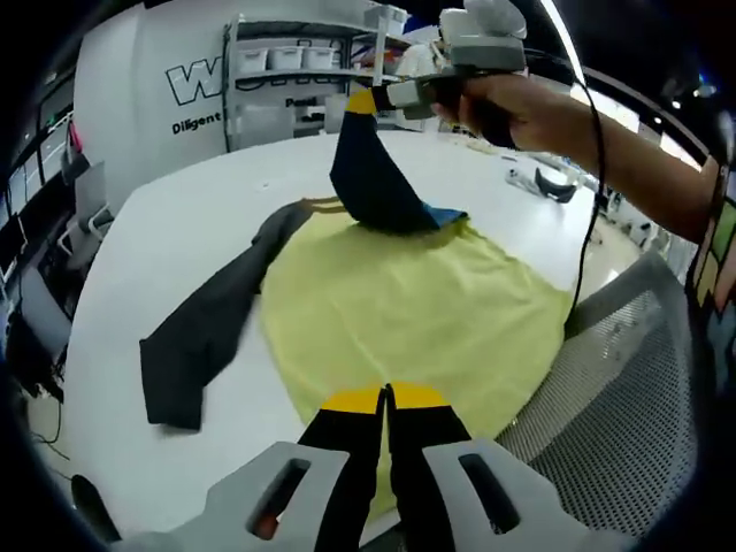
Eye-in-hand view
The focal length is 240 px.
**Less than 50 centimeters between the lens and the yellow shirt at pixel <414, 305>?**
Yes

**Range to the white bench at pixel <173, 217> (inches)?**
15.2 inches

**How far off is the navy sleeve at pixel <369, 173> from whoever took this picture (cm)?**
28.0 centimeters

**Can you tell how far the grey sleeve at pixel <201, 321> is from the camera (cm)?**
20.9 centimeters

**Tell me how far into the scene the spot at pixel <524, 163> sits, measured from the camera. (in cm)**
116.1 centimeters

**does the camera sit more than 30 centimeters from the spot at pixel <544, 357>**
No

